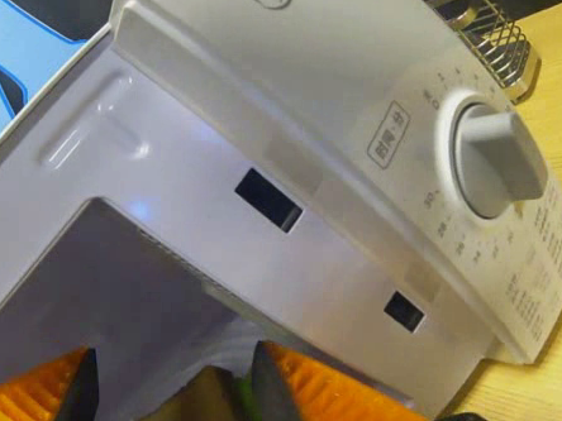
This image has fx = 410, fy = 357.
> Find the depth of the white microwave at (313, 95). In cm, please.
9.4 cm.
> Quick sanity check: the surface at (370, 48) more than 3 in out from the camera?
Yep.
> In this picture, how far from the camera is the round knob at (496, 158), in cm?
11.6 cm.
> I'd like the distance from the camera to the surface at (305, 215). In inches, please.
4.8 in.
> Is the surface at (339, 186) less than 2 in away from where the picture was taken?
Nope.
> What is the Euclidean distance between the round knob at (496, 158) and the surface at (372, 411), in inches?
3.5 in.
